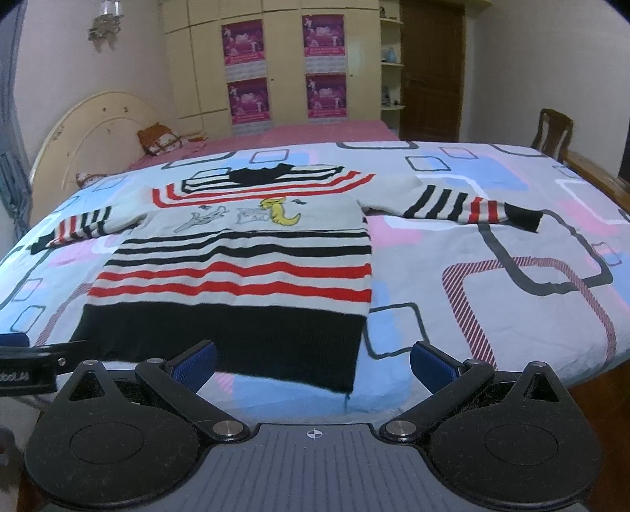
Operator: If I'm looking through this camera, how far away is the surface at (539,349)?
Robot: 0.198 metres
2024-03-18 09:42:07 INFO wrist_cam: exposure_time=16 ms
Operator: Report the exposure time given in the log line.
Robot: The exposure time is 16 ms.
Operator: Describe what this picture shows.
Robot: A striped black, white and red sweater lies spread out on a bed with a patterned cover, with a black gripper in the foreground and cream cupboards behind.
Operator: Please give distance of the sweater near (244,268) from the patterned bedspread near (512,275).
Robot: 0.298 metres
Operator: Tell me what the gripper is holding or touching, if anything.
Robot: The gripper does not appear to be holding anything.
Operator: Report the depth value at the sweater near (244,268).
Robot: 0.315 metres
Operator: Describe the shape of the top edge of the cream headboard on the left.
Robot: The top edge of the headboard is curved like an arch.
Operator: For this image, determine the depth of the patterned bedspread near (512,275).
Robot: 0.276 metres
